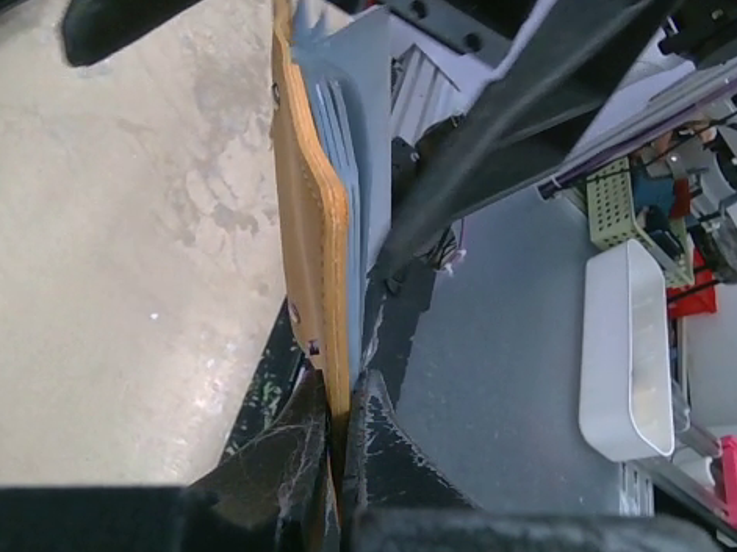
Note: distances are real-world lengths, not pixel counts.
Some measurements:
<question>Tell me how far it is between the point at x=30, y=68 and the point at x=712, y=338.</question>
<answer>Approx. 306.8 cm</answer>
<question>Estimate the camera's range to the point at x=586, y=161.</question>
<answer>Approx. 95.2 cm</answer>
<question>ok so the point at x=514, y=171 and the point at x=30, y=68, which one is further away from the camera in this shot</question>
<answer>The point at x=30, y=68</answer>
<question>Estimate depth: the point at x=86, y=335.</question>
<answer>Approx. 44.6 cm</answer>
